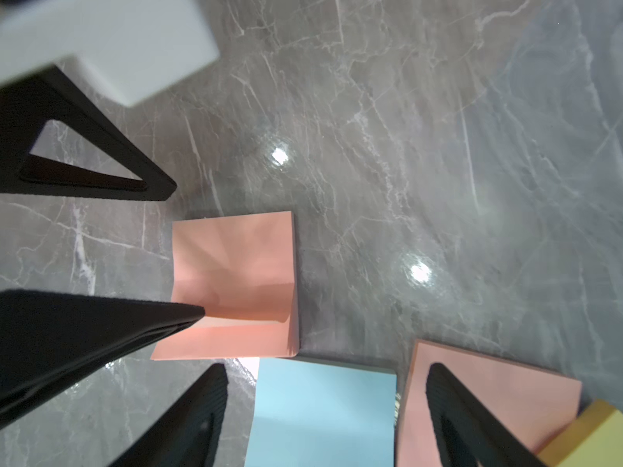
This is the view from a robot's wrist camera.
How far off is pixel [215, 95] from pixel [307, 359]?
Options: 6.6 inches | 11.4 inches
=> 6.6 inches
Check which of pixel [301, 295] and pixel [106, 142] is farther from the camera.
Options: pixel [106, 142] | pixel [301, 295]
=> pixel [301, 295]
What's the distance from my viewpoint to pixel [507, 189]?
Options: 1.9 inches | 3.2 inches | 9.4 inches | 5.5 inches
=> 5.5 inches
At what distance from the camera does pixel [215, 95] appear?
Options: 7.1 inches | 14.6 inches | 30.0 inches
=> 7.1 inches
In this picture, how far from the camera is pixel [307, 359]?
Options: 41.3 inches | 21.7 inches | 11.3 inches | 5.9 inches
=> 5.9 inches
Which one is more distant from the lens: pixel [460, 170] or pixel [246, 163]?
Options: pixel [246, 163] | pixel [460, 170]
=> pixel [246, 163]
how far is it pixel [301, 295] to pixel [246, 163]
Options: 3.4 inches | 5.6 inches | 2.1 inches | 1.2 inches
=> 3.4 inches
